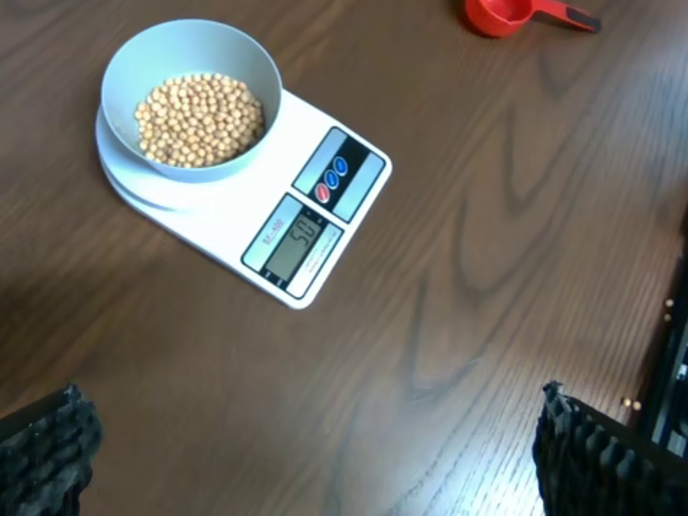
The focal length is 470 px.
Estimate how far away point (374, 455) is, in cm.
34.1
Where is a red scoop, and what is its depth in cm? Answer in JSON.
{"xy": [506, 21], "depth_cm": 44.4}
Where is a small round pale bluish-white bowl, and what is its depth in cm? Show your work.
Pixel: (183, 47)
Endpoints: (123, 45), (261, 146)
Apparent span = sqrt((261 - 123)^2 + (146 - 45)^2) = 171 px
True span: about 11.5 cm
Distance = focal length * true span / apparent span = 470 * 11.5 / 171 = 31.6 cm
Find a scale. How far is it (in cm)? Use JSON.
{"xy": [270, 219], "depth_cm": 36.2}
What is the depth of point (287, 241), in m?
0.361
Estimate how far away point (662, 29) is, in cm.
50.8
